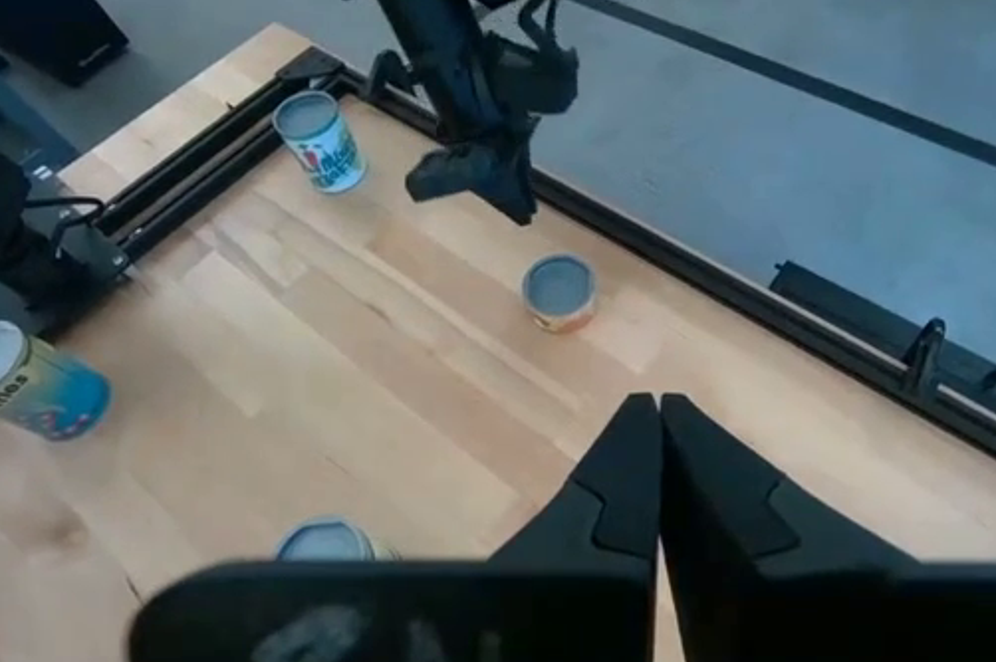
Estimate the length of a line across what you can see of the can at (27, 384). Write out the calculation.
Physical size ≈ 6.8 cm
Endpoints: (12, 422), (45, 343)
Apparent size = √((45 − 12)² + (422 − 343)²) = 86 px
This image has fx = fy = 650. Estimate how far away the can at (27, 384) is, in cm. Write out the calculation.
Distance = focal length × physical size / apparent size = 650 × 6.8 / 86 = 51.4 cm
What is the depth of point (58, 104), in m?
2.14
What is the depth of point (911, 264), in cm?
157.3
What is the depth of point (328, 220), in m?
0.67
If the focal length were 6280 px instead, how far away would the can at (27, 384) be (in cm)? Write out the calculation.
Distance = focal length × physical size / apparent size = 6280 × 6.8 / 86 = 496.6 cm
